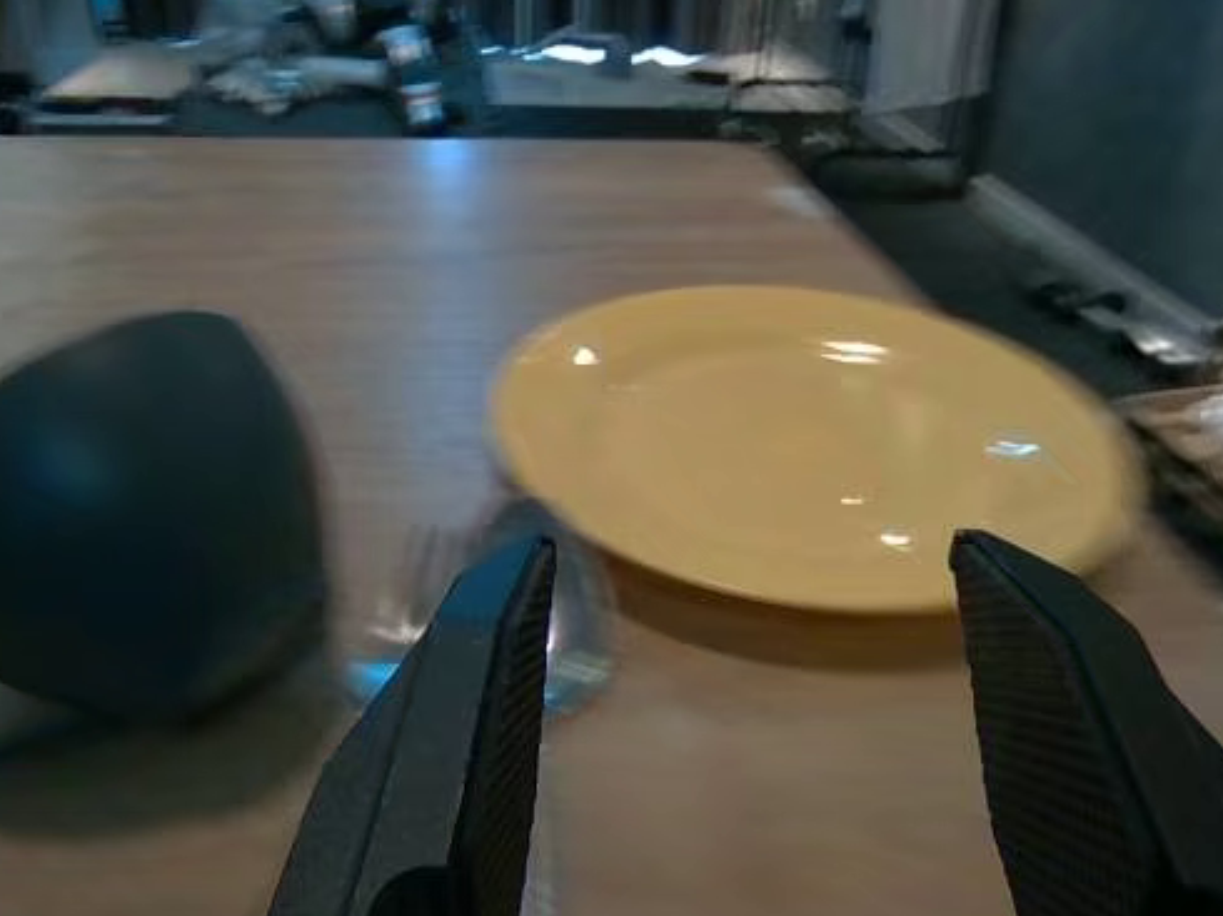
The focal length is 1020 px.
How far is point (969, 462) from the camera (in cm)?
32.6
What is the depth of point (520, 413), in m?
0.334
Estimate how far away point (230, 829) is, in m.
0.206
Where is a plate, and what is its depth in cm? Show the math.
Location: (814, 433)
Endpoints: (492, 393), (1142, 506)
Apparent size = √((1142 - 492)² + (506 - 393)²) = 660 px
True size ≈ 20.6 cm
Depth = focal length · true size / apparent size = 1020 · 20.6 / 660 = 31.8 cm
